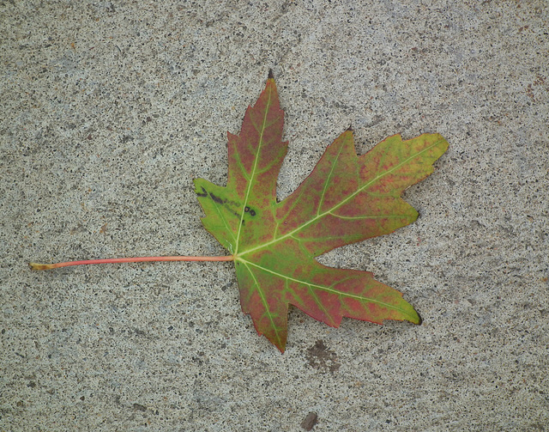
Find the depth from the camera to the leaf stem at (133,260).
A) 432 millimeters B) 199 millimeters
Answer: B
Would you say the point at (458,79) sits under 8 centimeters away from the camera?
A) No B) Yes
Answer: A
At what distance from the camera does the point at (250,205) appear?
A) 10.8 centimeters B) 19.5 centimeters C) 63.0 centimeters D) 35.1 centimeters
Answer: B
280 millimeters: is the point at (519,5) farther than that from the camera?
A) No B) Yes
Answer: A
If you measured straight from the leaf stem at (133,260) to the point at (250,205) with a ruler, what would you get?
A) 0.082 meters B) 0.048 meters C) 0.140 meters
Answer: B
